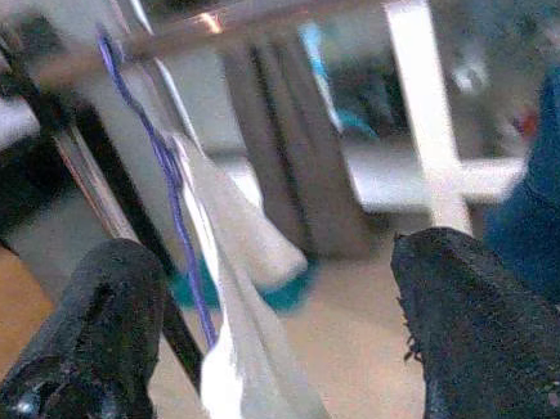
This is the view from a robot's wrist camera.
From where the picture was taken, the surface at (523, 330) is about 6.9 centimetres away.
From where the picture was taken, the surface at (498, 109) is about 87.9 centimetres away.
From where the picture was taken, the surface at (489, 104) is about 87.7 centimetres away.
From where the picture was taken, the surface at (473, 325) is about 7.5 centimetres away.
From where the picture was taken, the surface at (444, 210) is about 92.6 centimetres away.
From where the picture was taken, the surface at (112, 368) is about 6.5 centimetres away.
The segment joining the surface at (489, 104) and the surface at (498, 109) has a length of 1.8 centimetres.
Seen from the camera, the surface at (449, 148) lies at a depth of 87.5 centimetres.
